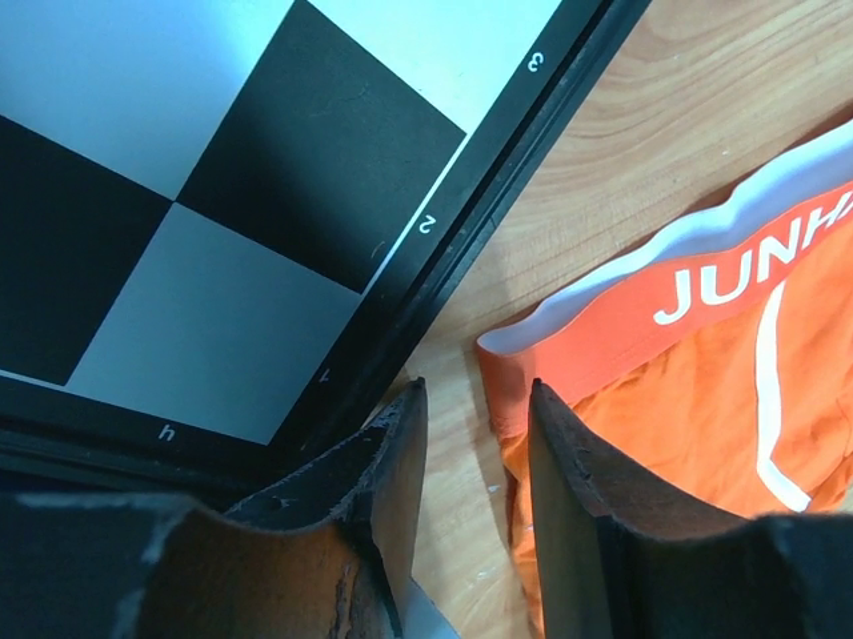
Relative to my gripper, is the orange cloth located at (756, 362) on the left or the right? -> right
How far ahead of the fingertips, in the direction they point, is the orange cloth in cm? Round it. Just the number. -> 4
